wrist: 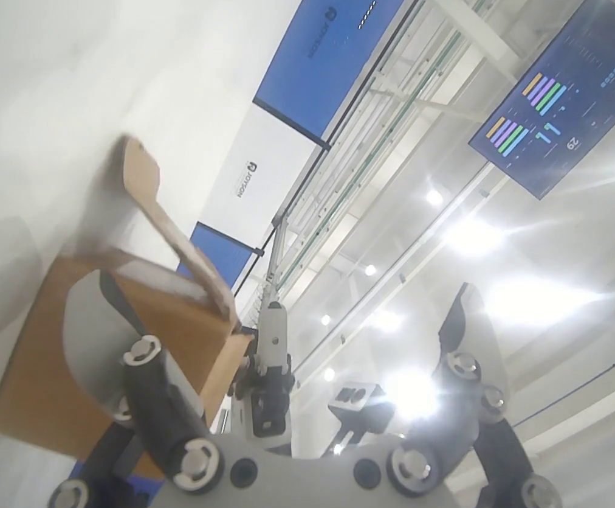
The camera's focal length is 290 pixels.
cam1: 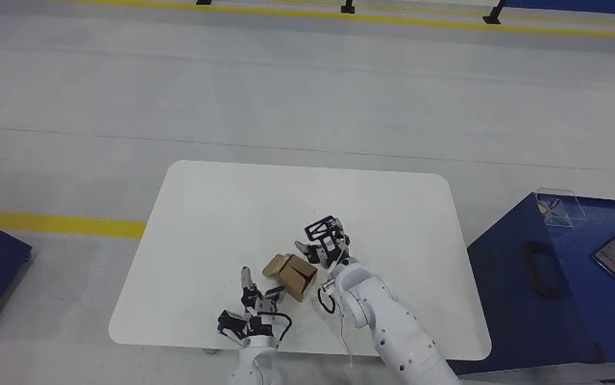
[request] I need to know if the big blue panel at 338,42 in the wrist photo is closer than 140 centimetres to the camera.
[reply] no
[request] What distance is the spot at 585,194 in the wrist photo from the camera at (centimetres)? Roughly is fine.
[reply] 335 centimetres
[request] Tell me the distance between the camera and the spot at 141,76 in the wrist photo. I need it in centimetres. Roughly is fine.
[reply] 11 centimetres
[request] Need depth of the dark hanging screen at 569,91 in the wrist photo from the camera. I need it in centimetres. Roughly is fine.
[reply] 251 centimetres
